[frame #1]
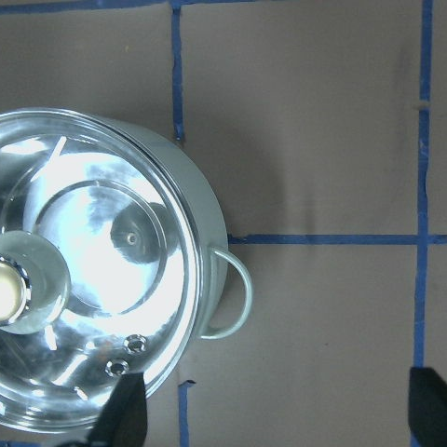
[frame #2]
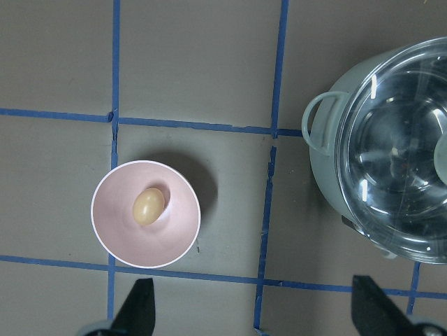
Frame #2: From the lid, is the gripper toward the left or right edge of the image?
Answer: Left
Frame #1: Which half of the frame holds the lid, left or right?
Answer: Left
